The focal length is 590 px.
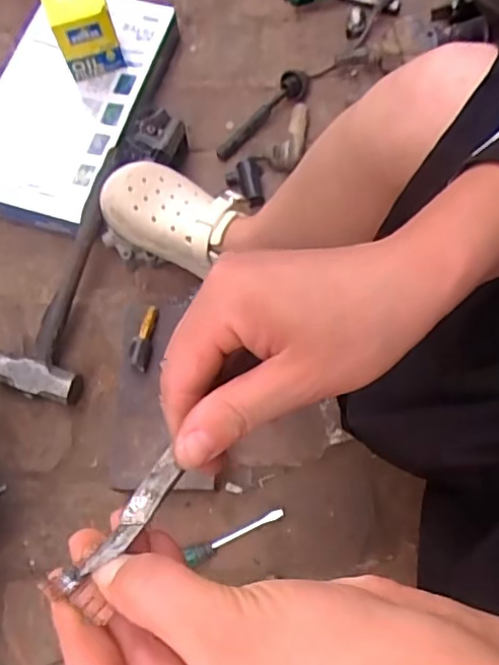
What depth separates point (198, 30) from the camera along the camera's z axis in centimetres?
90.7

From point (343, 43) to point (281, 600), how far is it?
916 millimetres

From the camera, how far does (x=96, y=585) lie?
201 millimetres

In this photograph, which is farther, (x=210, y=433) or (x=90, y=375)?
(x=90, y=375)

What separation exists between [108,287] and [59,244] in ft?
0.294

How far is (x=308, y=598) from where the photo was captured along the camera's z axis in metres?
0.182

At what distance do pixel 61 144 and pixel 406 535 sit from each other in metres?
0.671

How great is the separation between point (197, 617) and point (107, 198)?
1.924 ft

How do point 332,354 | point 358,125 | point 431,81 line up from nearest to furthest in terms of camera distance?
point 332,354 < point 431,81 < point 358,125

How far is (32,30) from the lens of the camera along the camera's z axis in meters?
0.855

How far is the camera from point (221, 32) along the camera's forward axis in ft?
2.974

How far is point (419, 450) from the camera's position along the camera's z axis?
43.7 cm

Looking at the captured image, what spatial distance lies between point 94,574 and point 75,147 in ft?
2.325

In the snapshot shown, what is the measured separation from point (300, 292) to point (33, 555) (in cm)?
60.8

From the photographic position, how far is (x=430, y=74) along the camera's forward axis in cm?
33.1

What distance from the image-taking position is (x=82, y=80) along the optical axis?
0.829 metres

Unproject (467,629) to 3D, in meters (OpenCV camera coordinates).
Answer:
(0.073, 0.100, 0.191)

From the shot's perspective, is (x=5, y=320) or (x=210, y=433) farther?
(x=5, y=320)

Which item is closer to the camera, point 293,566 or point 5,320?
point 293,566

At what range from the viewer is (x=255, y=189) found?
827mm

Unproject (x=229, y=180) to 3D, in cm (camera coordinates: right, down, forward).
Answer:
(-2.7, -21.4, 84.6)

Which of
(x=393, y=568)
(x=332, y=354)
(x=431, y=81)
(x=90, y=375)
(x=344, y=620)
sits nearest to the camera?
(x=344, y=620)

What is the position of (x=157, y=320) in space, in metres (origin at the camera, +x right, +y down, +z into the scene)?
(-0.109, -0.013, 0.707)
